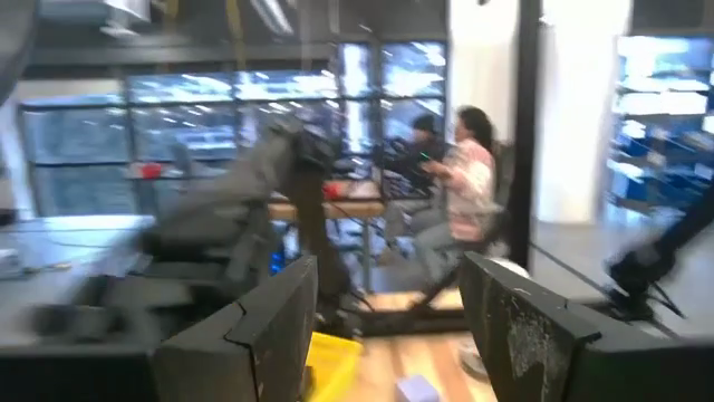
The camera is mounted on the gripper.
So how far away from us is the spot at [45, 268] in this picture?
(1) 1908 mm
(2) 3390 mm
(2)
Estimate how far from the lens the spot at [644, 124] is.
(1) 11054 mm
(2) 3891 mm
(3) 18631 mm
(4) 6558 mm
(2)
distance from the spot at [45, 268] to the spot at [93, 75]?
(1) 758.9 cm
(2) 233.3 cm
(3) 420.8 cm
(2)
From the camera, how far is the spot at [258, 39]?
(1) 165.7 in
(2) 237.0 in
(1)
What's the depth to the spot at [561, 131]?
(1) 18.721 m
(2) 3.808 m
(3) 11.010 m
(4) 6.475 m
(2)
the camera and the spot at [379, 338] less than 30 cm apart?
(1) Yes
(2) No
(2)
